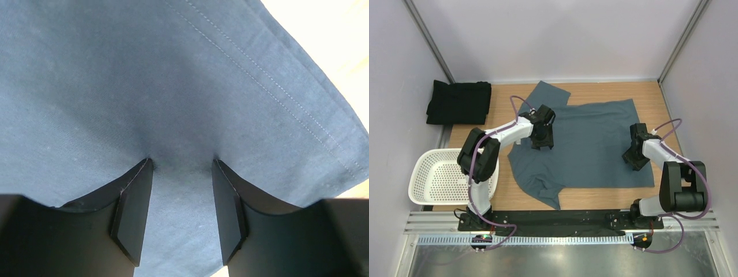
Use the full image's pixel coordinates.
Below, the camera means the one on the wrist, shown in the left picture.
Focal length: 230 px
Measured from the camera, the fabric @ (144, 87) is 5.0 in away.
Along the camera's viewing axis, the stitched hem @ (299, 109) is 5.2 in out.
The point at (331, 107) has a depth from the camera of 5.2 in.
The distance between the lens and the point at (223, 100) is 5.1 in.
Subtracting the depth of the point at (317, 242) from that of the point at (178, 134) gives 4.1 in.
